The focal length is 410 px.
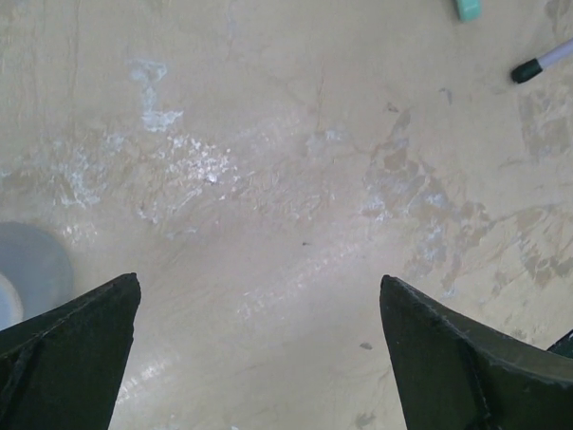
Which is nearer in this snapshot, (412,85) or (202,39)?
(202,39)

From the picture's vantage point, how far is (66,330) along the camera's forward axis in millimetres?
95

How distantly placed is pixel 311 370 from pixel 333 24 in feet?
1.069

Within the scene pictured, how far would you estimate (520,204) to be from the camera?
0.468 m

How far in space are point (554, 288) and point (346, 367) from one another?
289 mm

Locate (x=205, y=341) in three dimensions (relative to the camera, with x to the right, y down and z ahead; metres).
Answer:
(-0.071, 0.110, 0.353)

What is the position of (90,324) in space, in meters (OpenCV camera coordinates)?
(-0.052, 0.029, 0.106)

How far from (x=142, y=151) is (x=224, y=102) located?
0.079 meters

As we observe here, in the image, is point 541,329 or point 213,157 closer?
point 213,157

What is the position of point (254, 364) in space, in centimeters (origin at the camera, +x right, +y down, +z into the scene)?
(-2.9, 13.6, 36.9)

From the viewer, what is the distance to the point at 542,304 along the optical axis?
19.27 inches

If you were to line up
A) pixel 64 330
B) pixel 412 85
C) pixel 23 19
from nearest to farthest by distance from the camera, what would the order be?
1. pixel 64 330
2. pixel 23 19
3. pixel 412 85

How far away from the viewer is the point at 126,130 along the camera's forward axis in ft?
1.053

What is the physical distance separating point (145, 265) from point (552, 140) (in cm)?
47.1

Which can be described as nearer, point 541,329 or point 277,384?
point 277,384

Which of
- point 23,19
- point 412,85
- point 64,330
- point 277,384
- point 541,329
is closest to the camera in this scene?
point 64,330

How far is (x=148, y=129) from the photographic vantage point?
1.071 ft

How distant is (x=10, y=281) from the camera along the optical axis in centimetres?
22.0

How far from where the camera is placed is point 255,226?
1.188ft

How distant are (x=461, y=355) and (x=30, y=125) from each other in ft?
1.069

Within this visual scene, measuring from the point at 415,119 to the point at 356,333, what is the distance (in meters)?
0.223

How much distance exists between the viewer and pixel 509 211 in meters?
0.463

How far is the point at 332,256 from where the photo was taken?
390 mm
